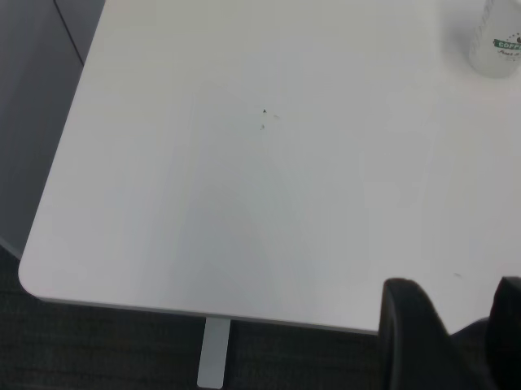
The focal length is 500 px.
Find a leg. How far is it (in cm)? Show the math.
Pixel: (210, 377)
Edge pixels: (201, 351), (225, 354)
Span in pixels = √((225 − 201)² + (354 − 351)²) = 24 px
True span ≈ 6.1 cm
Depth = focal length × true span ÷ span in pixels = 500 × 6.1 ÷ 24 = 127.1 cm
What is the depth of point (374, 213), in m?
0.511
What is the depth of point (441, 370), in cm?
8.4
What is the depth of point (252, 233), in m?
0.501
